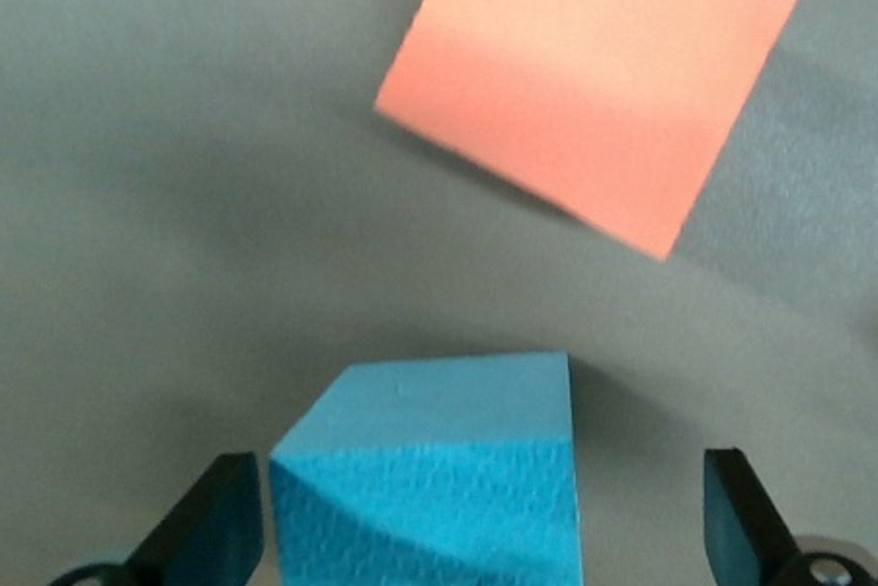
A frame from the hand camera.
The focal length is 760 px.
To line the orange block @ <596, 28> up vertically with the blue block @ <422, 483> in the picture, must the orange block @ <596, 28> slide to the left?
yes
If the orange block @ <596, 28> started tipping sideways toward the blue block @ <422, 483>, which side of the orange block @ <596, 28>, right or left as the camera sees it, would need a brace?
left
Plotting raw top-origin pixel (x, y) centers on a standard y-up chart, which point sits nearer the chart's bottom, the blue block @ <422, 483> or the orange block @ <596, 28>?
the orange block
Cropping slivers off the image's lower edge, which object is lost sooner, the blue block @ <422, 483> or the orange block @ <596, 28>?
the blue block
